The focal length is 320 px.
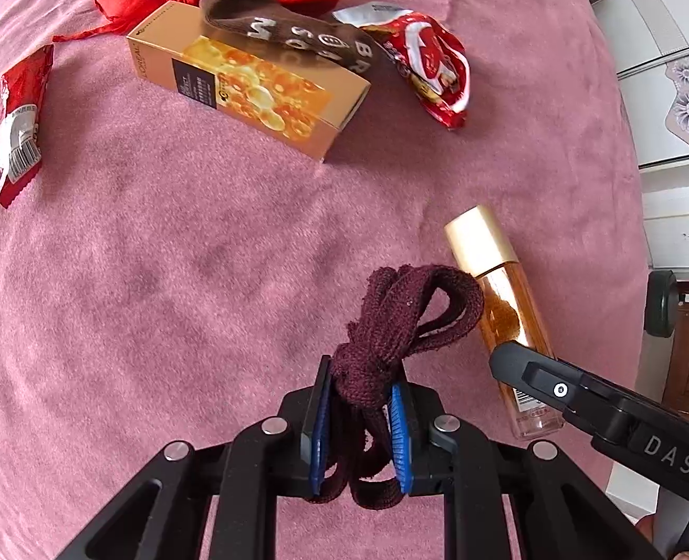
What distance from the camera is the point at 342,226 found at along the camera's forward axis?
0.16 m

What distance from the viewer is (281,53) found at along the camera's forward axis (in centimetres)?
12.0

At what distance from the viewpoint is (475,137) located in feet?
0.62

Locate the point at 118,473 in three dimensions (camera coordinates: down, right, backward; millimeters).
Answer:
(108, -131, -125)

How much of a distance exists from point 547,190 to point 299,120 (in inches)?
7.69

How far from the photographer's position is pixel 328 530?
156mm

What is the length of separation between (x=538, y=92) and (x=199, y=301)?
0.31 m

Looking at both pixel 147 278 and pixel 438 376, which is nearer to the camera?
pixel 147 278

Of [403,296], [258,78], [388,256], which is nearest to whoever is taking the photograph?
[403,296]

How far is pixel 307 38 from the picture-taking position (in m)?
0.11

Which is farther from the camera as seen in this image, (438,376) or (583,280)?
(583,280)

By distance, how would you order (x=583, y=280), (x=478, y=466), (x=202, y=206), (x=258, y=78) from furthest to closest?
(x=583, y=280) > (x=202, y=206) > (x=258, y=78) > (x=478, y=466)

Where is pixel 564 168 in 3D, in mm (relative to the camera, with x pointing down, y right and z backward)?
(-97, 187, -220)

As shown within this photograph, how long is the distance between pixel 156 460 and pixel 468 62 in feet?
0.92

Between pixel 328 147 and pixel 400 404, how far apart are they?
4.51 inches

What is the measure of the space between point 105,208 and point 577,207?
0.34 meters

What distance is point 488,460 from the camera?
6.1cm

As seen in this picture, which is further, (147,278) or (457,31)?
(457,31)

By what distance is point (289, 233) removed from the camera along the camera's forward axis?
0.509 feet

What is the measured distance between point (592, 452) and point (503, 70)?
39.0 centimetres

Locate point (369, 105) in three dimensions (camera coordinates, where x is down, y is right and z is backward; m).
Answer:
(-0.100, 0.013, -0.167)

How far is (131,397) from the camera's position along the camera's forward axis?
0.13 metres

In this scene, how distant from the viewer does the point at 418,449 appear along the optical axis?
0.232ft
